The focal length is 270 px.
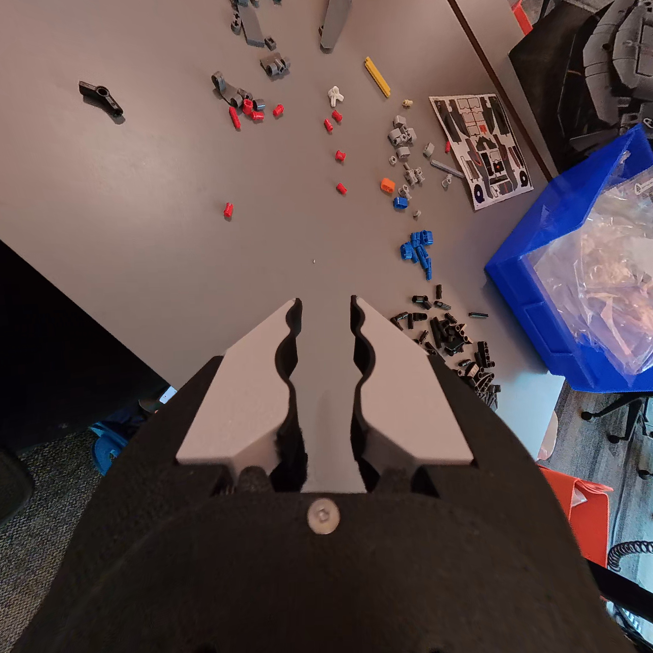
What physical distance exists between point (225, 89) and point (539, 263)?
366mm

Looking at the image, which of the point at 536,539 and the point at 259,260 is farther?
the point at 259,260

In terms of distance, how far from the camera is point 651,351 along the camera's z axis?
302 mm

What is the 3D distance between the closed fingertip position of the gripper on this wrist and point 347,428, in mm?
133

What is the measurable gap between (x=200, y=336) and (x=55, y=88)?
0.180 m

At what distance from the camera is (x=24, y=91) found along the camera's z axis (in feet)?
0.547

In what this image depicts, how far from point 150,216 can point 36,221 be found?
0.059 metres

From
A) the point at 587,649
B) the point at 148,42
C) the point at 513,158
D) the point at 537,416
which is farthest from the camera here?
the point at 513,158

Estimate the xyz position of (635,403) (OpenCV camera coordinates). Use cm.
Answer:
(225.8, 56.4, 200.5)

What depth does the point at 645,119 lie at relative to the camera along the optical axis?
0.372m

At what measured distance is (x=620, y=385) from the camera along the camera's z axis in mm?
316

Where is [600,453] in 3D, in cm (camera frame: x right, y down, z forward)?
(186.2, 86.2, 186.4)

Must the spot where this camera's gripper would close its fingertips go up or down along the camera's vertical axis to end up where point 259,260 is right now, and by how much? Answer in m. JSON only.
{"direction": "up", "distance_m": 0.038}

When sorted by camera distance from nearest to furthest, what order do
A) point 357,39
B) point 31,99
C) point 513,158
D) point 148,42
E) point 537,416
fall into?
point 31,99 → point 148,42 → point 357,39 → point 537,416 → point 513,158

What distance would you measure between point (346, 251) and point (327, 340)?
87 millimetres

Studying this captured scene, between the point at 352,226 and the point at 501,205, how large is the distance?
0.258 meters

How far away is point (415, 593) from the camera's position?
41mm

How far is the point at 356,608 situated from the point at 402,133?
1.237ft

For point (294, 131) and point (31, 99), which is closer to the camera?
point (31, 99)

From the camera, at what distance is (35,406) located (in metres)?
0.296

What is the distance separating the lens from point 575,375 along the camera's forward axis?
1.107ft

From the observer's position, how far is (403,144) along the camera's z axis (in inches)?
12.15

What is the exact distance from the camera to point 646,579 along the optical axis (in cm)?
188.8

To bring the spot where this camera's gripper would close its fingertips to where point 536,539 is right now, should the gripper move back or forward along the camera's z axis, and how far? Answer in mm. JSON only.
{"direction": "back", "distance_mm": 102}

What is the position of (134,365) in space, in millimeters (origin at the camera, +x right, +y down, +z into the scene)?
(-240, 49, 343)

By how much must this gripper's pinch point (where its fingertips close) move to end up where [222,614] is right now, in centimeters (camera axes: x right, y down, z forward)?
(-1.5, 5.6, -11.4)

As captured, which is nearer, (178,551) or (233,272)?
(178,551)
